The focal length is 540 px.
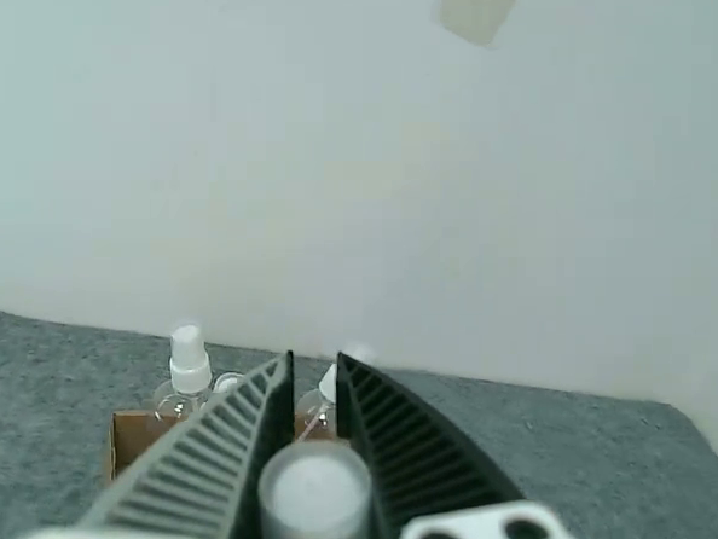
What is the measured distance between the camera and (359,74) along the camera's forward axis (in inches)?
19.27

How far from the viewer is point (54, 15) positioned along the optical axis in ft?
1.41

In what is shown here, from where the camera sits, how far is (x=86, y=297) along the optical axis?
563 millimetres

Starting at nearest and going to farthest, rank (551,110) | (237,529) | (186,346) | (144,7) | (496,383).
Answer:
(237,529), (186,346), (144,7), (551,110), (496,383)

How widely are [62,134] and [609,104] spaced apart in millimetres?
514

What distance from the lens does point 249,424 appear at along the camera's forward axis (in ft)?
0.33

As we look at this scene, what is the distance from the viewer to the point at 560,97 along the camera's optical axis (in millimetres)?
533

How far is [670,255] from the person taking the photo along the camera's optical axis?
676 mm

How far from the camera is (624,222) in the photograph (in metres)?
0.63

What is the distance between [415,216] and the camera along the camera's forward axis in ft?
1.89

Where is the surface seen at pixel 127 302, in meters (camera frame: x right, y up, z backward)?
(-0.243, -0.035, -0.575)

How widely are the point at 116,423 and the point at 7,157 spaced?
0.842 ft

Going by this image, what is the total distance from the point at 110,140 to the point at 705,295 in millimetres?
742

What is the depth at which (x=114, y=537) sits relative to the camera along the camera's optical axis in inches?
2.82

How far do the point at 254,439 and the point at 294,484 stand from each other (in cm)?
1.1

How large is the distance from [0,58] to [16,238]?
16.6 cm

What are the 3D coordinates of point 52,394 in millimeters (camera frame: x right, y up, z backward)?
(-263, -108, -470)

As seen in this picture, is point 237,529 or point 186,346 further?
point 186,346

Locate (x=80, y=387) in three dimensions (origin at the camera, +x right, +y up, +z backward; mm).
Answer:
(-248, -105, -487)

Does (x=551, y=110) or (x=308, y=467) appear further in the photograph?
(x=551, y=110)

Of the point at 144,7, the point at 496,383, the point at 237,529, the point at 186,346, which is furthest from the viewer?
the point at 496,383

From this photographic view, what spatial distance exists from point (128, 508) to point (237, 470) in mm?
17

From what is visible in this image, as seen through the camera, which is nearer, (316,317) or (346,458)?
(346,458)
